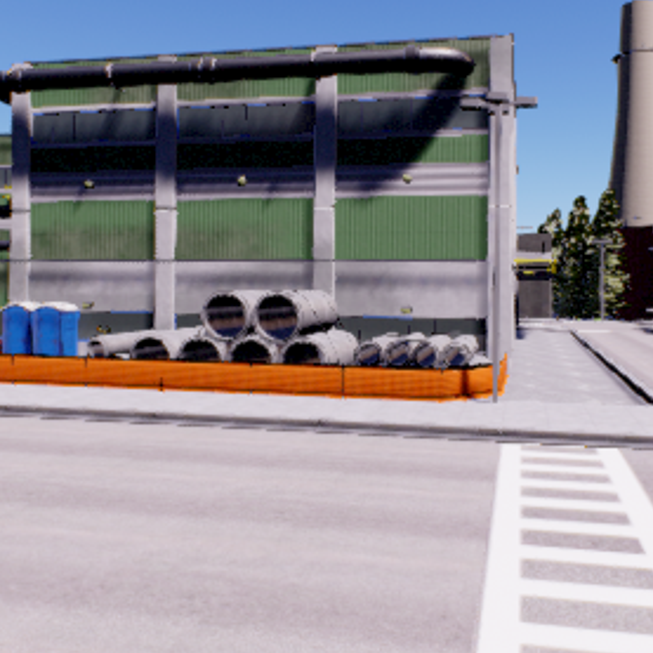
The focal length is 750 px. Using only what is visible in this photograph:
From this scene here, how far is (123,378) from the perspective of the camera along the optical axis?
27.7m

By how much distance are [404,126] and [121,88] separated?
565 inches

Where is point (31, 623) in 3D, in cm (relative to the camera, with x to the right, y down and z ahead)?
(-346, 347, 929)

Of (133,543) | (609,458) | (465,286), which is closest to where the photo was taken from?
(133,543)

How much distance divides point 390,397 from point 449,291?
9.94 m

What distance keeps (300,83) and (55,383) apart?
684 inches

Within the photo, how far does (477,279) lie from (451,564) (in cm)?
2353

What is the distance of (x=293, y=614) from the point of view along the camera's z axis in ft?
31.1

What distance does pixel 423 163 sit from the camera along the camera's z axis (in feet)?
111

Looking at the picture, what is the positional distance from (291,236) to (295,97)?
6561mm

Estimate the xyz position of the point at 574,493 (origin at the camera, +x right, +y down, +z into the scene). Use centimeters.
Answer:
(488, 325, 1481)

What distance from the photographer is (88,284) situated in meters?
38.3

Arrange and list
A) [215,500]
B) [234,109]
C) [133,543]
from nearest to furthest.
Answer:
[133,543], [215,500], [234,109]

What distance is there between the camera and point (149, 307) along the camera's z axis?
3751cm

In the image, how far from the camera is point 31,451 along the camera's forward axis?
61.1 ft

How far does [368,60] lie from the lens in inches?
1275

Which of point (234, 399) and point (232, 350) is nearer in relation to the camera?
point (234, 399)

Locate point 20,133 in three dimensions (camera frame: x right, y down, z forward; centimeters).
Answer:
(-1551, -993, 3861)

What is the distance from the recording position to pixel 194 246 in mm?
36732

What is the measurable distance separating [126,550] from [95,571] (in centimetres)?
87

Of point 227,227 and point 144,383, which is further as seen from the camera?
point 227,227

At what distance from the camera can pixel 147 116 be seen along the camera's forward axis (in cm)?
3717

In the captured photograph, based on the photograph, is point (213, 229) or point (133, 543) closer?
point (133, 543)
